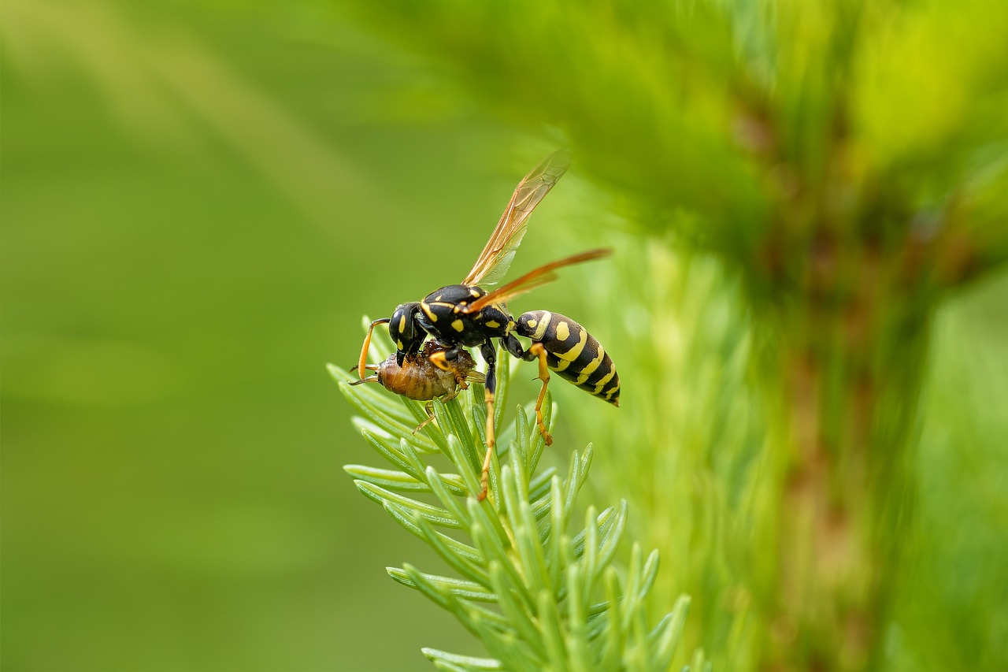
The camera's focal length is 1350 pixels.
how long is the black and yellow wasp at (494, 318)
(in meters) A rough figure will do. 0.02 meters
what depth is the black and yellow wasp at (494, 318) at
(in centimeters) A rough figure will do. 9 centimeters
